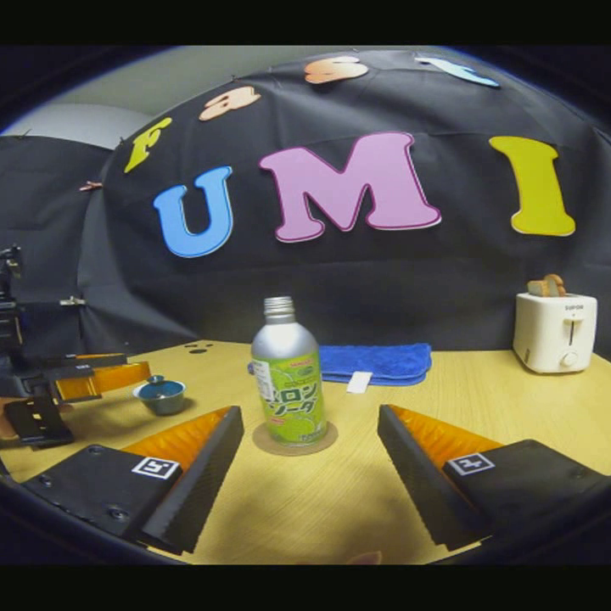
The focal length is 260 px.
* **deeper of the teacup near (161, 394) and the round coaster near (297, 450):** the teacup
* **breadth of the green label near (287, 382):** 6 cm
